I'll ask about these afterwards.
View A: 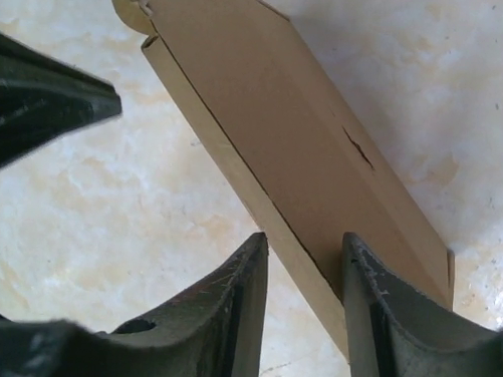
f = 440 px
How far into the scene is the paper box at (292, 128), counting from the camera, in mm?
171 millimetres
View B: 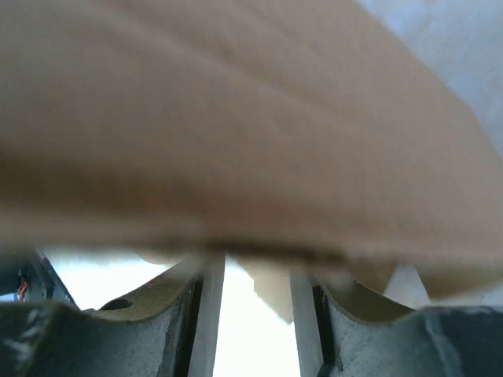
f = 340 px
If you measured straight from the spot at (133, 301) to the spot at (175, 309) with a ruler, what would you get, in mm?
12 millimetres
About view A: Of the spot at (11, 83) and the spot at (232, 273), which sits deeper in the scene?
the spot at (11, 83)
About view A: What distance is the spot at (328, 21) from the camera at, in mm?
261 millimetres
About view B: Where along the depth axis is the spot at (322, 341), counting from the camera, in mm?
73 millimetres
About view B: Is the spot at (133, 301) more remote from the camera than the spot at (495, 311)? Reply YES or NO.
YES
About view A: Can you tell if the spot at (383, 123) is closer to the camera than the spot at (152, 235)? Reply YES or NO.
YES
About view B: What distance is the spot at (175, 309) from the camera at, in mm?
70 millimetres
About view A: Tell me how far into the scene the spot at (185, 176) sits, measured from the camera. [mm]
325 millimetres
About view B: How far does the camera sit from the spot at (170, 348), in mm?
63 millimetres
